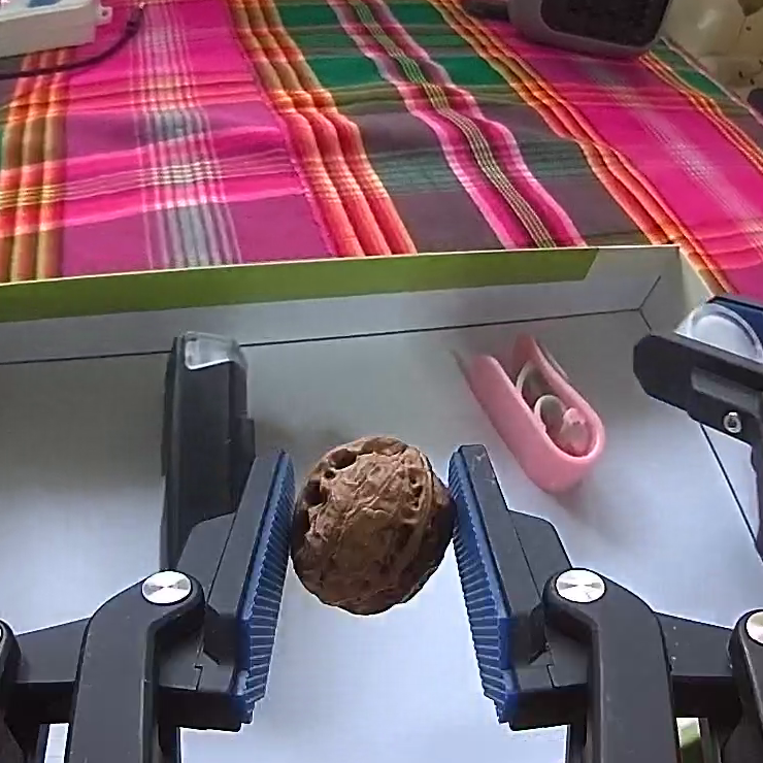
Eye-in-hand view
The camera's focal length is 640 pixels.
Hey, how wide's the walnut at (372,524)?
1.1 in.
Estimate, in the real 3D scene, the distance from the walnut at (372,524) to the plaid cloth at (267,140).
7.9 in.
Ranking the plaid cloth at (267,140) and the walnut at (372,524) by distance from the camera, which comes out farther?
The plaid cloth.
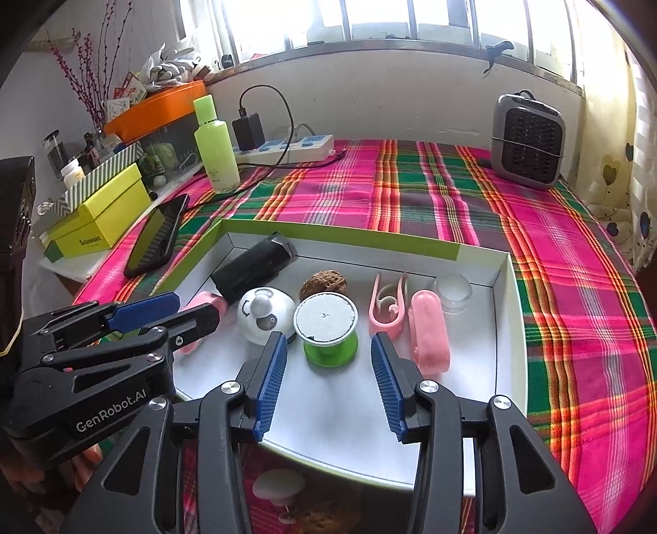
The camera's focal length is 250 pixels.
Hey, how wide's the green spool at (329,329)?
1.2 in.
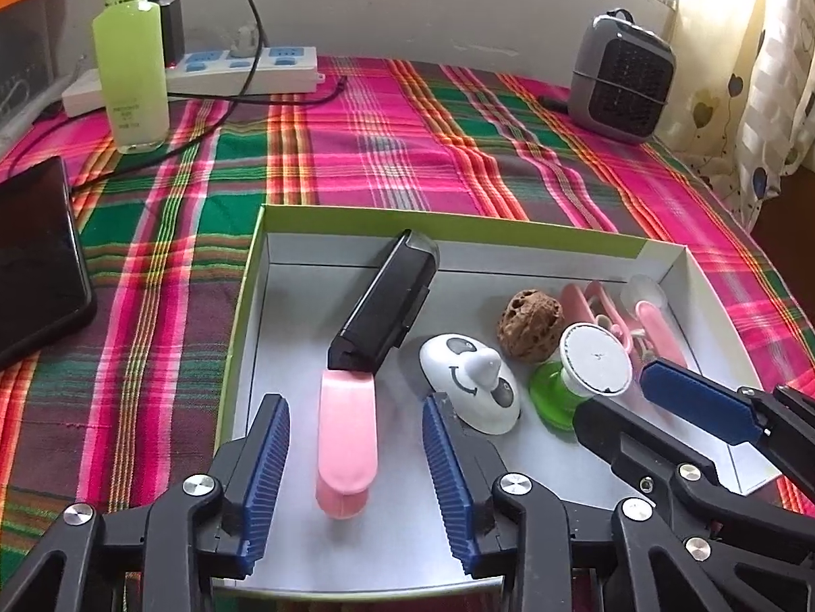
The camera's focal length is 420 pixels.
Hey, how wide's the black case at (386,303)?
0.9 in.
